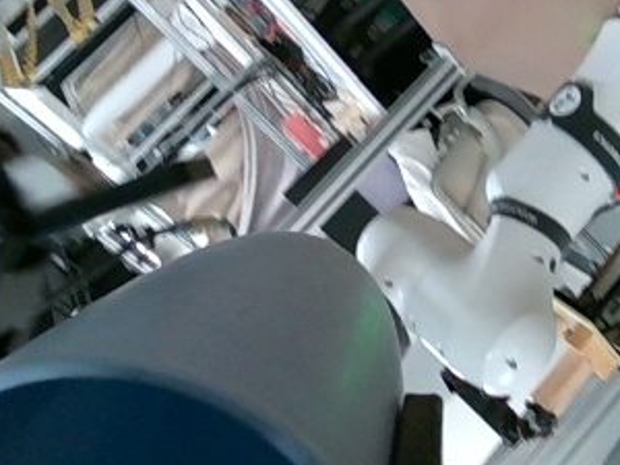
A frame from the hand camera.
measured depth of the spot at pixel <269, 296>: 0.143 m.
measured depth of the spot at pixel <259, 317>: 0.134 m.
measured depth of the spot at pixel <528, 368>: 0.859 m.
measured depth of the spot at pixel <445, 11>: 1.345 m.
